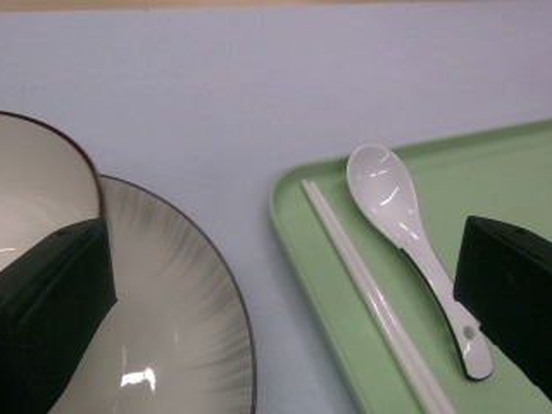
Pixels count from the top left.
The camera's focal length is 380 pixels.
1. Depth to the surface at (112, 311), please.
A: 0.162m
B: 0.260m
C: 0.419m
A
2. From where the camera stands, is the surface at (459, 37) or the surface at (316, 288) closer?
A: the surface at (459, 37)
B: the surface at (316, 288)
B
3. What's the depth to the surface at (301, 387)?
A: 0.102m
B: 0.039m
C: 0.063m
D: 0.165m
D
4. Does the surface at (280, 56) sit beyond the 0.5m mark from the camera?
A: Yes
B: No
B
5. Give the depth of the surface at (418, 245) relative to the camera.
A: 0.105m
B: 0.212m
C: 0.426m
B
